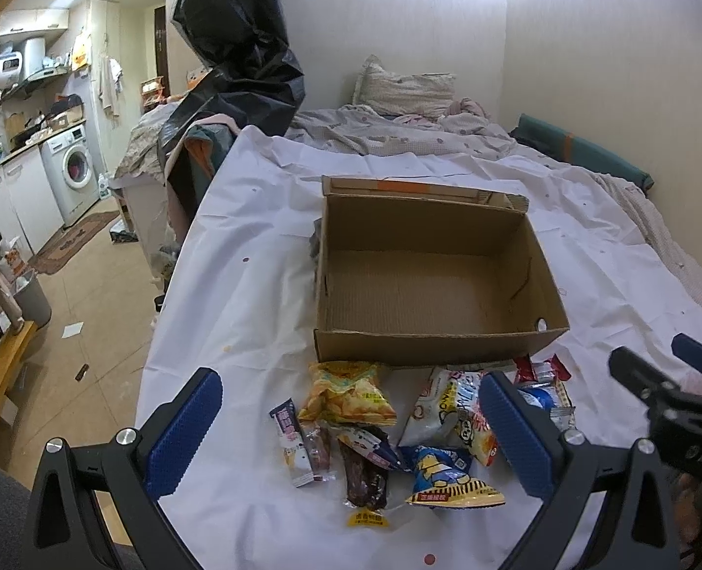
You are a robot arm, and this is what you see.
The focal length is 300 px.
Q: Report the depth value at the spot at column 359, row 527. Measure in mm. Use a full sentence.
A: The spot at column 359, row 527 lies at roughly 196 mm from the camera.
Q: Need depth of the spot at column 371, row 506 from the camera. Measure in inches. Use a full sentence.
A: Measured from the camera, the spot at column 371, row 506 is 8.2 in away.
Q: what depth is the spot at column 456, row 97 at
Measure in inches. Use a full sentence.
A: The z-distance from the camera to the spot at column 456, row 97 is 60.2 in.
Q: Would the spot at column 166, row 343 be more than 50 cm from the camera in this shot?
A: Nope
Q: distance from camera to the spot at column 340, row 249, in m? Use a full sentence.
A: The spot at column 340, row 249 is at a depth of 0.439 m.
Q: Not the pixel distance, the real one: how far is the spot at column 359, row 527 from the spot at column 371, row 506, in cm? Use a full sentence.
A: Going straight from the spot at column 359, row 527 to the spot at column 371, row 506 covers 2.3 cm.
